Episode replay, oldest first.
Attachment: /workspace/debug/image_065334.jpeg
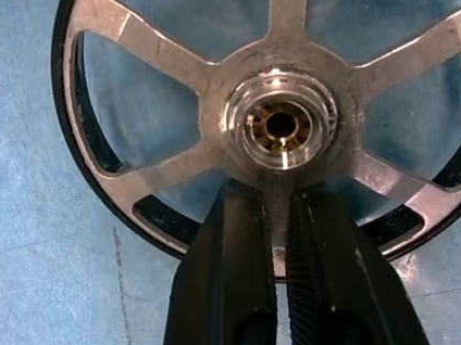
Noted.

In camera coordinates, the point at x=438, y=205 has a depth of 8.8 cm.
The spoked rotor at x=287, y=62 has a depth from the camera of 8.0 cm.
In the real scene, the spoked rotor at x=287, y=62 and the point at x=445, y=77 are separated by 4.0 cm, point to point.
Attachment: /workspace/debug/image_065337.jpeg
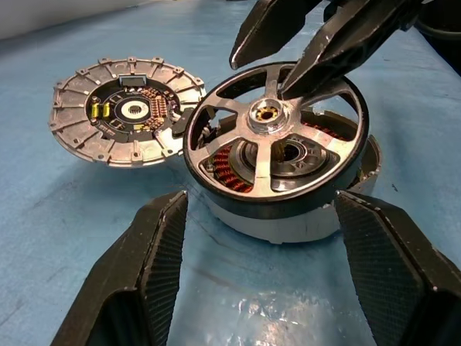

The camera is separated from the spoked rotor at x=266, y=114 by 14.2 cm.
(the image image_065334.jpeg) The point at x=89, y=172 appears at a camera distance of 9.5 cm.
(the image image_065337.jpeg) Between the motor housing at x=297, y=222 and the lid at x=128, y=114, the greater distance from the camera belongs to the lid.
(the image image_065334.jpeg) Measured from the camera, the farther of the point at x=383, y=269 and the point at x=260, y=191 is the point at x=260, y=191.
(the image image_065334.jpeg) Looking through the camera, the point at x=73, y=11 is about 7.7 cm away.
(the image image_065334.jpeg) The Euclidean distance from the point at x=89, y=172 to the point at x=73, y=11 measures 3.4 cm.
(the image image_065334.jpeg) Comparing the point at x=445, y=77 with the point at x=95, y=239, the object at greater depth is the point at x=95, y=239.
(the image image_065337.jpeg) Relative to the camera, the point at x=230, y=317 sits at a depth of 12.1 cm.
